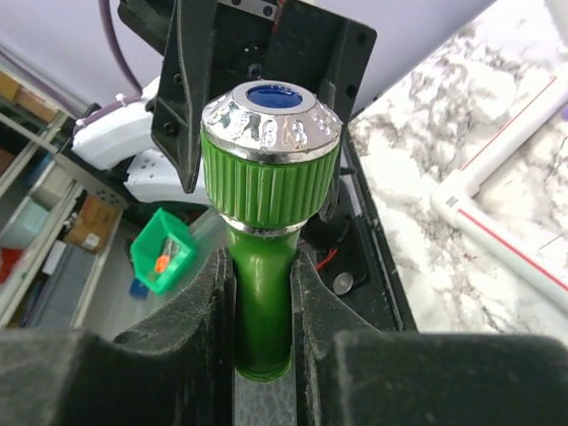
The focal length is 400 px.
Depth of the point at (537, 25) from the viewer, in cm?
Roughly 49.0 centimeters from the viewpoint.

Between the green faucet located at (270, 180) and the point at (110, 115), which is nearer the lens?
The green faucet located at (270, 180) is the nearer one.

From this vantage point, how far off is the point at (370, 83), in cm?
About 71.2 centimeters.

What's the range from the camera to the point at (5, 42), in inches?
23.7 inches from the camera.

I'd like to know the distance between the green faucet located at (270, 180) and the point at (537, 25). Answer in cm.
55.2 centimeters or so.

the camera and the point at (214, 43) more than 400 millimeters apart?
No

